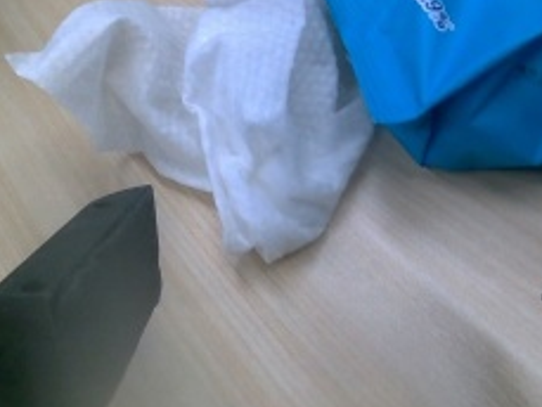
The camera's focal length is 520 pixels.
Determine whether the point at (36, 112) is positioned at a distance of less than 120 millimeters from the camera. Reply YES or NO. NO
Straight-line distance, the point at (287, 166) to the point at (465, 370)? 73 millimeters
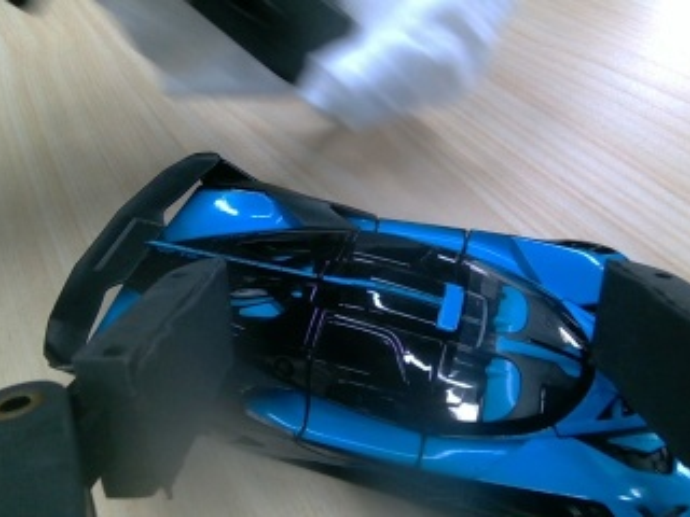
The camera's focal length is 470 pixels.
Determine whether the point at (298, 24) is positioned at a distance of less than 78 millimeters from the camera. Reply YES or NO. NO
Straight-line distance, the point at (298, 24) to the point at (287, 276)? 65 millimeters
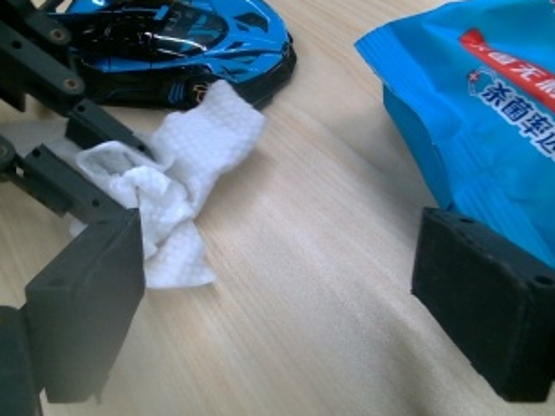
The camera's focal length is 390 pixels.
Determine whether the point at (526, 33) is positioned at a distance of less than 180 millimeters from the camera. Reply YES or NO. YES
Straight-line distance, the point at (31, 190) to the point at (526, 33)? 171 millimeters
